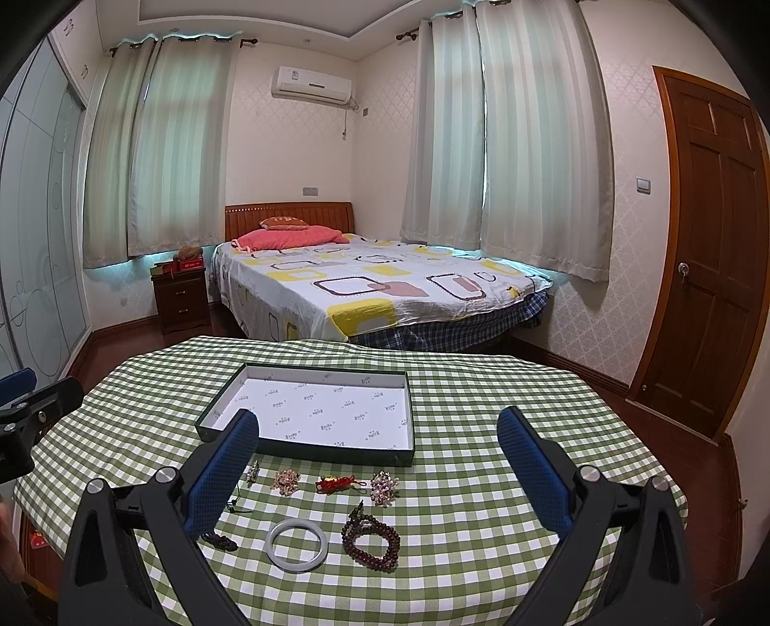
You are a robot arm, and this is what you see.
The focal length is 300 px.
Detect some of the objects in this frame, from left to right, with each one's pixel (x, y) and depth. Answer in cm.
- wooden nightstand: [181, 299]; 194.9 cm
- black cord bracelet: [221, 542]; 23.1 cm
- red pillow: [260, 239]; 215.6 cm
- red pillow: [286, 223]; 232.7 cm
- white jade bangle: [287, 523]; 27.5 cm
- white air conditioner: [293, 83]; 204.5 cm
- shallow box tray: [345, 417]; 48.0 cm
- black cord bracelet: [359, 524]; 28.9 cm
- bed: [391, 294]; 95.8 cm
- beige curtain: [444, 202]; 199.0 cm

